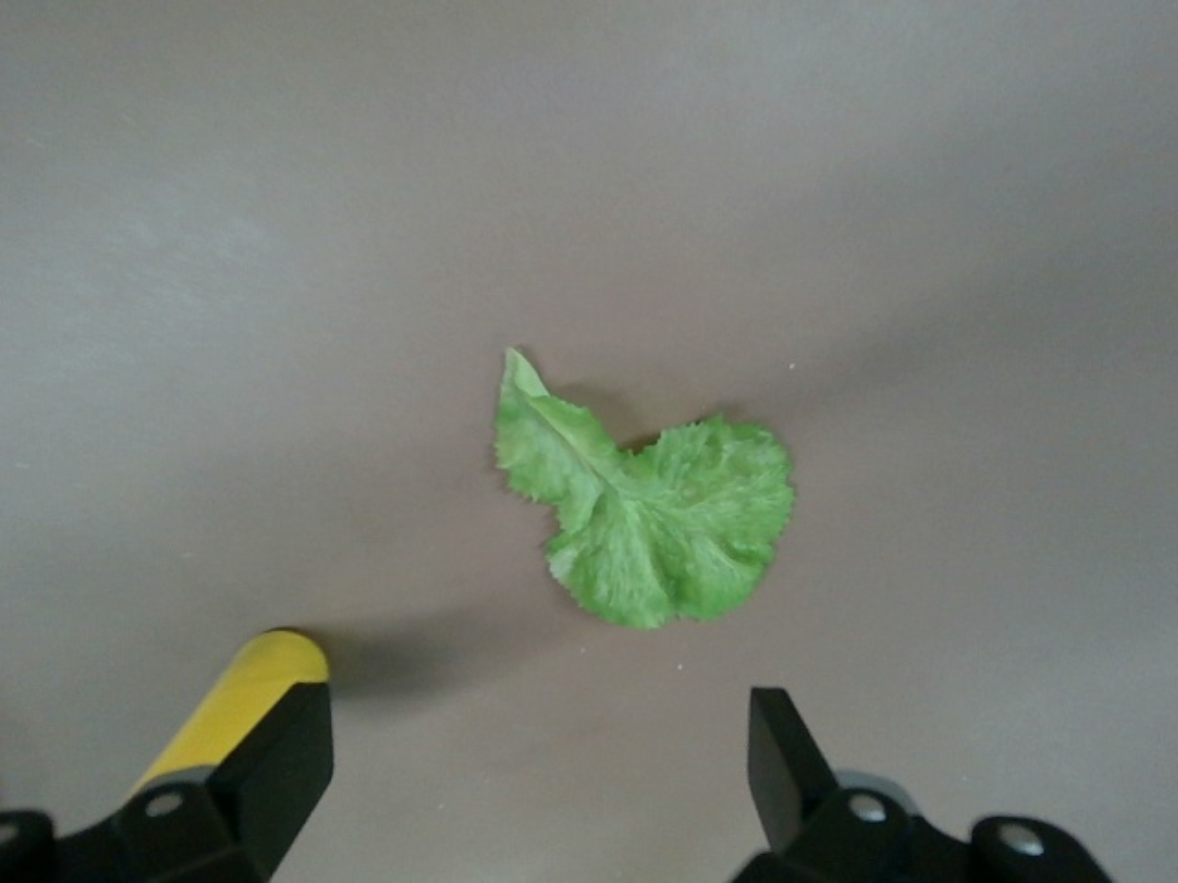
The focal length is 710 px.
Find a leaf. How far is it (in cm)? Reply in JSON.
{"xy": [672, 525], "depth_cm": 35.6}
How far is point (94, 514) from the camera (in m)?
0.348
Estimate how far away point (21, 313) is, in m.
0.319
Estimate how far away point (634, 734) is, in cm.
40.4
